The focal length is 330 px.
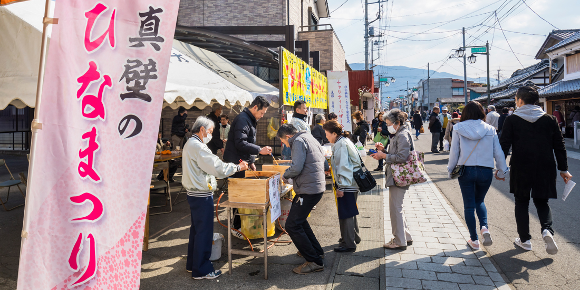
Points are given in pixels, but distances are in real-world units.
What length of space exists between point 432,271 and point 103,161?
3.52 metres

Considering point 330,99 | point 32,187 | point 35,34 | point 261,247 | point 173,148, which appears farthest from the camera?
point 330,99

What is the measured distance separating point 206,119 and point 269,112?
10.8m

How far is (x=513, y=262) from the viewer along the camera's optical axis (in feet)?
13.0

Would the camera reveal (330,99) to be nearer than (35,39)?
No

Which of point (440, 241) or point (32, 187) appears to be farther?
point (440, 241)

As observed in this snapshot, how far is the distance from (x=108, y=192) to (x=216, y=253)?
8.35ft

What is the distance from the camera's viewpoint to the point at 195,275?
3670 mm

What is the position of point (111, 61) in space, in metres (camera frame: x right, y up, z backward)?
(-1.07, 0.50, -1.98)

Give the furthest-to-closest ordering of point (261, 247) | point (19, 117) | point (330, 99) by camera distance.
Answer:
point (19, 117) → point (330, 99) → point (261, 247)

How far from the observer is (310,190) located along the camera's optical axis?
378 centimetres

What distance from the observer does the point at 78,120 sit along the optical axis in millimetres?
1931

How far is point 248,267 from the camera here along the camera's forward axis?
4.02 m

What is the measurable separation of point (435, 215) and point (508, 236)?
1.19m

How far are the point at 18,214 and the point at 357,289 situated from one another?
640cm

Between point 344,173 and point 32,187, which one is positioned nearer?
point 32,187

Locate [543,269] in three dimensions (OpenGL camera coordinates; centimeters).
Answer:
(290, -142, -378)

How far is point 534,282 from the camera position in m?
3.48

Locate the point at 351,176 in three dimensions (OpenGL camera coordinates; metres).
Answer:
(0.81, -0.42, -4.30)

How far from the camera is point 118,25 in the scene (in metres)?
2.02

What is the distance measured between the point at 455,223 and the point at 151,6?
209 inches

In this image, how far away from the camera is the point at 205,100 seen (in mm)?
5125

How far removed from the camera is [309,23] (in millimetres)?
20891
